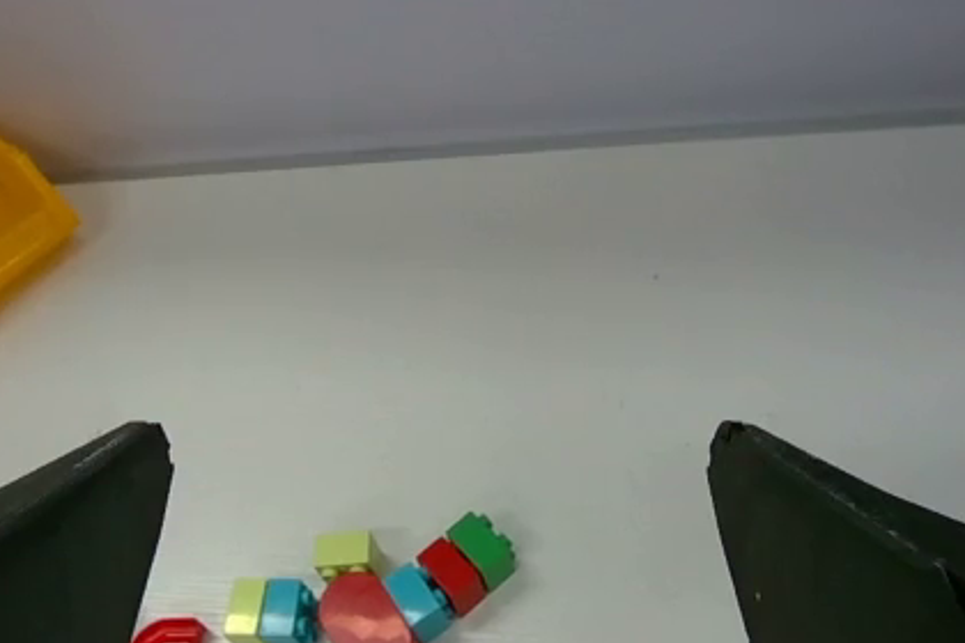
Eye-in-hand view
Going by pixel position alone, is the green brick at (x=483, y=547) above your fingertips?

Nope

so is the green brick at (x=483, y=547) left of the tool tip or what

Nope

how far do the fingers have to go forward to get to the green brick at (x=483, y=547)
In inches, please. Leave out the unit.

5.6

